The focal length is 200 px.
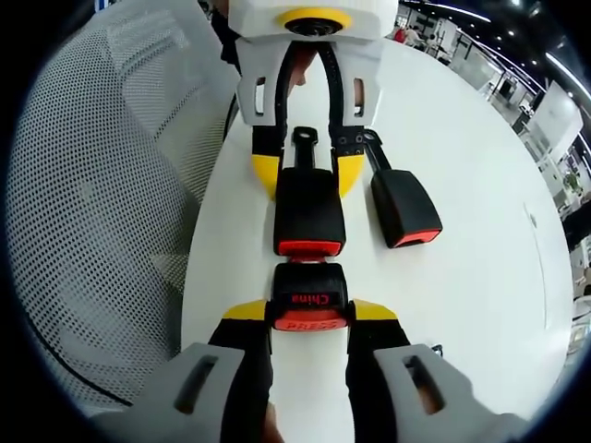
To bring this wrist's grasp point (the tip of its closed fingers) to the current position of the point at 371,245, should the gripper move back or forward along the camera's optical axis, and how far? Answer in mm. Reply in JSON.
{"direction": "forward", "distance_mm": 35}

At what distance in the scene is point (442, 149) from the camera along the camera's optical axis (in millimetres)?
247

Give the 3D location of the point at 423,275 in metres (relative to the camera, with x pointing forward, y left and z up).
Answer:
(0.149, -0.111, -0.049)

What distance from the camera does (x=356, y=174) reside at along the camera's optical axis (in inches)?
6.13

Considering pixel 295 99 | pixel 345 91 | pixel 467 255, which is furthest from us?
pixel 295 99

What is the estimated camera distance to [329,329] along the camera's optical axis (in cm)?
11.3

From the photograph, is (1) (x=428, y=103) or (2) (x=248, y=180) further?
(1) (x=428, y=103)

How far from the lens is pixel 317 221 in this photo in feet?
0.445

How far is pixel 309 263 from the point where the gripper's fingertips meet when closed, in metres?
0.034

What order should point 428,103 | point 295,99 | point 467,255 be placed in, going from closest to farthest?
point 467,255, point 295,99, point 428,103

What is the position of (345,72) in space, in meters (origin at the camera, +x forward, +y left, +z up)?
(0.100, -0.030, 0.100)

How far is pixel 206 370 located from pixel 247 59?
0.161 m

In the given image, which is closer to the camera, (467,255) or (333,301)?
(333,301)

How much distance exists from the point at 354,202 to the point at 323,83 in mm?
278

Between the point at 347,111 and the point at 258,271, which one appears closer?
the point at 347,111

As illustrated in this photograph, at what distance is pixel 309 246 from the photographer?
0.435 ft

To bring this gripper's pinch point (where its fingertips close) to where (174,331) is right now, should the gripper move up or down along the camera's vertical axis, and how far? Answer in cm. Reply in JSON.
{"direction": "down", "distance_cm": 3.1}

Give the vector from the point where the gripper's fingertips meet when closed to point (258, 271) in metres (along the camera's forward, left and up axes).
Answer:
(0.019, 0.037, 0.024)

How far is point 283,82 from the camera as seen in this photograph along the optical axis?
0.346 feet

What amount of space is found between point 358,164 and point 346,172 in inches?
0.46

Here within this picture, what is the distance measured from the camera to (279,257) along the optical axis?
151 millimetres

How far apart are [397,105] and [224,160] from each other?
32.5cm

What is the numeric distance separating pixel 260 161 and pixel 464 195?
266 millimetres

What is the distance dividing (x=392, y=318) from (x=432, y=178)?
205 mm

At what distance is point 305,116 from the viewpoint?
241 millimetres

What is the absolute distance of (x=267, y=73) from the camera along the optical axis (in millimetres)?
97

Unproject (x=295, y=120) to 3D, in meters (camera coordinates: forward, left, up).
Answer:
(0.234, 0.007, 0.134)
